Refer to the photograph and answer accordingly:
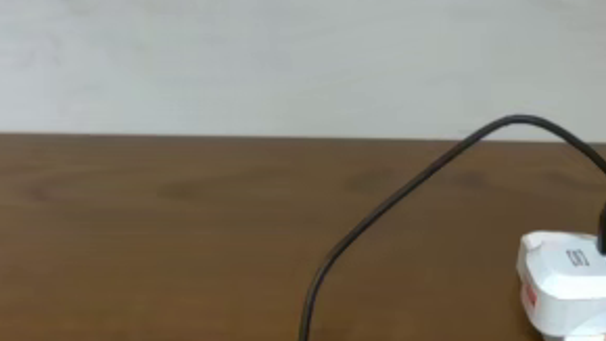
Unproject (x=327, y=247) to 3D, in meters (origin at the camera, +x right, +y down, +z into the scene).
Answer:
(0.017, 0.052, 0.455)

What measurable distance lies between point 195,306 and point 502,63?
34.4cm

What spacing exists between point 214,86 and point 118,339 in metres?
0.288

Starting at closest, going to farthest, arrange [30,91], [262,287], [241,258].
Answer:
1. [262,287]
2. [241,258]
3. [30,91]

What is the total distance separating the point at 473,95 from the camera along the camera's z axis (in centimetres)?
59.8

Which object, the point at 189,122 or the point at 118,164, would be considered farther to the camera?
the point at 189,122

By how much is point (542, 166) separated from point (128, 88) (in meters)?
0.359

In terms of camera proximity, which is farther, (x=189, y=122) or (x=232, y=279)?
(x=189, y=122)

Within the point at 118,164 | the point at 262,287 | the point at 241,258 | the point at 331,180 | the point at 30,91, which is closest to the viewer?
the point at 262,287

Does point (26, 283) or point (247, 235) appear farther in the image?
point (247, 235)

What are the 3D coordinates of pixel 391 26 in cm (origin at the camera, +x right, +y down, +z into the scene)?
(7.6, -12.1, 58.0)

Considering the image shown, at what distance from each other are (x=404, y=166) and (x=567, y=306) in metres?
0.264

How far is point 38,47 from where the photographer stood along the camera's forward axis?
0.610 meters

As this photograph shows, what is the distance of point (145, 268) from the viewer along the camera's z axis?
440 mm

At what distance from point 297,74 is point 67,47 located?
0.188 meters

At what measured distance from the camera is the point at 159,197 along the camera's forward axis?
0.528 meters

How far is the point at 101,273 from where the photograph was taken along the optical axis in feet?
1.441

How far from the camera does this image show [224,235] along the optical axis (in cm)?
47.4

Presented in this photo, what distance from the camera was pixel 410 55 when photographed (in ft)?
1.932

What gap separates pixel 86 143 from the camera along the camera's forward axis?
2.034 ft

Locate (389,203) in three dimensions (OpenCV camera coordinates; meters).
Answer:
(0.063, 0.024, 0.484)

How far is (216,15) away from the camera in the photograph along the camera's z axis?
0.588 meters

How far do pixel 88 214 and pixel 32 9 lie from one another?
19.2 cm
